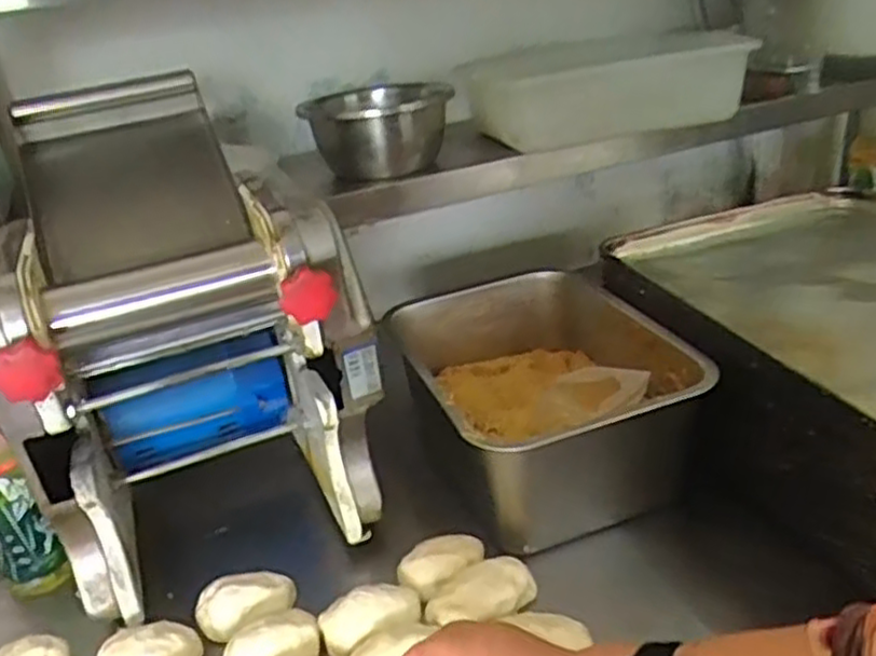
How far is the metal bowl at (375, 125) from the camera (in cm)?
95.3
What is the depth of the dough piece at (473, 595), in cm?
68.4
